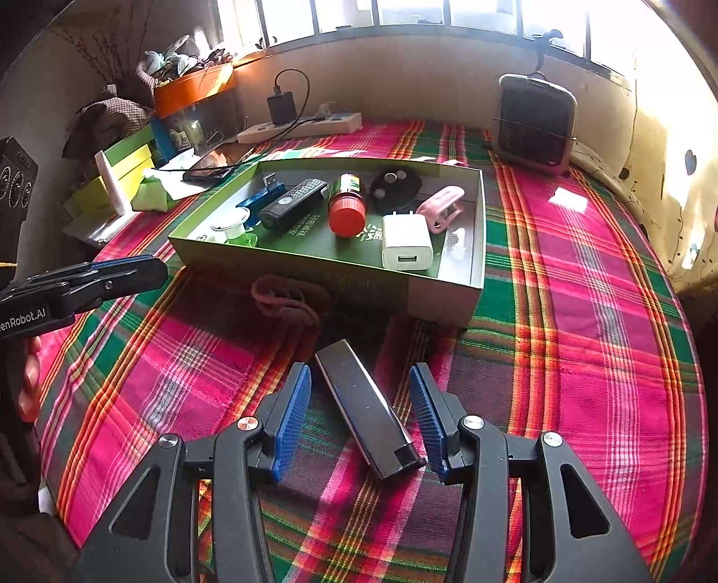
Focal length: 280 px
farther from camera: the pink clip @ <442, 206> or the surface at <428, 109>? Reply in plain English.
Looking at the pink clip @ <442, 206> and the surface at <428, 109>, the one further back is the surface at <428, 109>.
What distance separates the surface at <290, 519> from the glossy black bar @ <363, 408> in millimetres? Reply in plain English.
Taking depth into account, the surface at <290, 519> and the glossy black bar @ <363, 408> are 66mm apart.
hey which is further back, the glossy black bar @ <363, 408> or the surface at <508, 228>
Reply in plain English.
Between the glossy black bar @ <363, 408> and the surface at <508, 228>, the greater distance from the camera belongs to the surface at <508, 228>.
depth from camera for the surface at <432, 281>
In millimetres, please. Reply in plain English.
The distance from the camera to the surface at <432, 281> is 132mm.
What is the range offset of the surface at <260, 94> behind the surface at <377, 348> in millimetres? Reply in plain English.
In this image, the surface at <260, 94> is behind the surface at <377, 348> by roughly 370mm.
